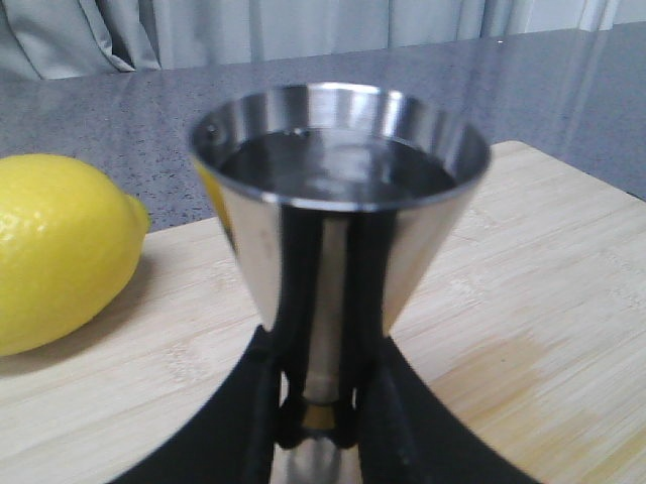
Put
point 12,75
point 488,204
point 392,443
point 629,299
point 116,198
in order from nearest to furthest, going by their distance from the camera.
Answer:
point 392,443, point 116,198, point 629,299, point 488,204, point 12,75

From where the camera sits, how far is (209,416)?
0.239ft

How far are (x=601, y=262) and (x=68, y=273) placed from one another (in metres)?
0.234

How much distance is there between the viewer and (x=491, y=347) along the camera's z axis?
19.7 cm

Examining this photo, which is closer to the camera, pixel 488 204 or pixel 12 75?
pixel 488 204

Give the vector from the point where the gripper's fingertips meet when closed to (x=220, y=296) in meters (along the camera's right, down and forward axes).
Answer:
(-0.044, -0.001, 0.096)

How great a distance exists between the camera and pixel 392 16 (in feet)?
2.123

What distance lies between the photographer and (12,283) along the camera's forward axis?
0.152 metres

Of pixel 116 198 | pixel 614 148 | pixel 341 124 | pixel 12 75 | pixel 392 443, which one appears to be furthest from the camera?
pixel 12 75

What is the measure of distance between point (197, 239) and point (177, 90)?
0.280m

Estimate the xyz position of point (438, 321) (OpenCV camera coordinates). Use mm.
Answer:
(48, 41, 207)

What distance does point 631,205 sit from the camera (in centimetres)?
29.4

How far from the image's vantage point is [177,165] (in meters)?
0.350

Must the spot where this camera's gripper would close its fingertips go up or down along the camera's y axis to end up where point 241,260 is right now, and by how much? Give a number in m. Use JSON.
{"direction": "up", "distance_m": 0.027}

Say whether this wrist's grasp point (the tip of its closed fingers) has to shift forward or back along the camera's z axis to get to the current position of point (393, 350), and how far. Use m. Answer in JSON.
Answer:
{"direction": "back", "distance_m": 0.020}

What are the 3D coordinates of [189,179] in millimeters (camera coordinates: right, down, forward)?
(-90, -28, 334)

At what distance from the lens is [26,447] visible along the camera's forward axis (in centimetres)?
15.3

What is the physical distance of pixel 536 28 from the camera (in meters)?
0.757

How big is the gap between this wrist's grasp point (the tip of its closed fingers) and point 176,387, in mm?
81

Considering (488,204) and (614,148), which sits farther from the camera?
(614,148)

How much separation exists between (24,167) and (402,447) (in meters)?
0.157

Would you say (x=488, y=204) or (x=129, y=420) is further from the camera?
(x=488, y=204)

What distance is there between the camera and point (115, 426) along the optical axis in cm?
16.1

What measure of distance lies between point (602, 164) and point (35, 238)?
379mm

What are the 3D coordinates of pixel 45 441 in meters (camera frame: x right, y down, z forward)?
(-0.086, 0.068, 0.155)

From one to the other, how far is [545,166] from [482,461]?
302 mm

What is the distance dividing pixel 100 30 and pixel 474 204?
1.291 ft
